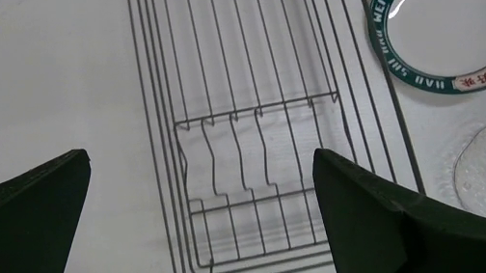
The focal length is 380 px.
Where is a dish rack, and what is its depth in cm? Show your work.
Position in the image: (260, 74)
Endpoints: (148, 120), (388, 78)
Size in pixels = sqrt((388 - 148)^2 + (120 - 78)^2) = 244 px
Physical size: about 32.1 cm
Distance from the camera = focal length * physical size / size in pixels = 380 * 32.1 / 244 = 50.0 cm
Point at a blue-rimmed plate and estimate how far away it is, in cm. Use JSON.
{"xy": [445, 7], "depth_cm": 52.3}
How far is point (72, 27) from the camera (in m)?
0.506
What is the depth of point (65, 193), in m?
0.128
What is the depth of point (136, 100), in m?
0.485
